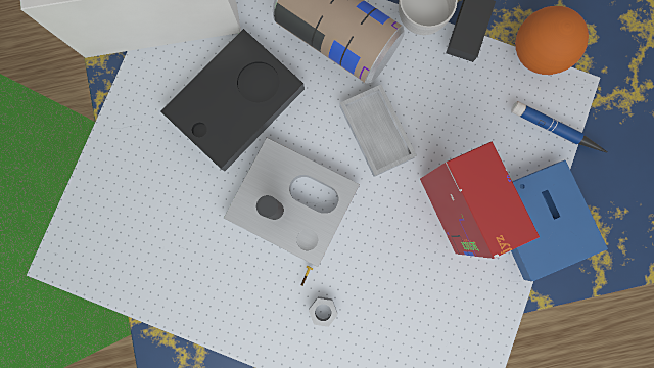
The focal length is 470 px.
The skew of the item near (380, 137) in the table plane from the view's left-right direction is 65 degrees.
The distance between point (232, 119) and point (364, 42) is 15 centimeters.
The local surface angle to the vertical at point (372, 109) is 90 degrees.
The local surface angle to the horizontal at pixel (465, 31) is 0 degrees.
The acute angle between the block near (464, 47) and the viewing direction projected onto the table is 19 degrees.
